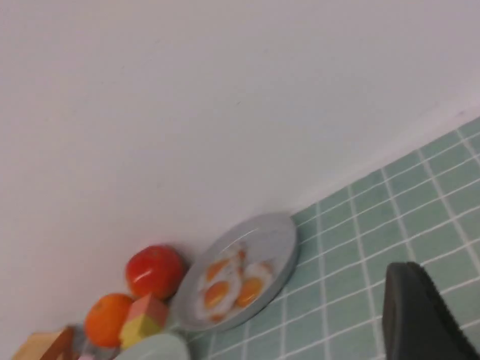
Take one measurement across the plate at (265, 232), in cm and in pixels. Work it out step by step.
True size ≈ 18.3 cm
Opposite edges: (183, 327), (293, 223)
Size in the image = √((293 − 183)² + (327 − 223)²) = 151 px
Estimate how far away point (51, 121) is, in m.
0.573
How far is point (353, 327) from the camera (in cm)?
40.3
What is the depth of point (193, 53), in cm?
52.7
